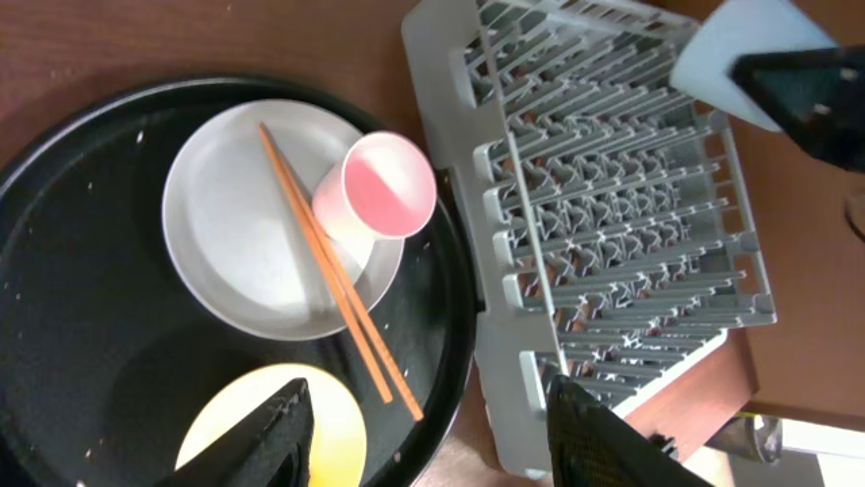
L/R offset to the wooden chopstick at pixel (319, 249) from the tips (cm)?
9.0 centimetres left.
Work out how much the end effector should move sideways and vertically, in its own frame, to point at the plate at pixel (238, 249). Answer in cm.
14.6 centimetres left / 7.6 centimetres down.
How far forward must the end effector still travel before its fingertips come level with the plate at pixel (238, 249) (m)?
0.223 metres.
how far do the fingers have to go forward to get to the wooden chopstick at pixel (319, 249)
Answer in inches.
9.4 inches.
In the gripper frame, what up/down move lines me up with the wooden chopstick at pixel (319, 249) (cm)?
8.4 centimetres down.
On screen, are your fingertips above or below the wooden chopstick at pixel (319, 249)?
Below.
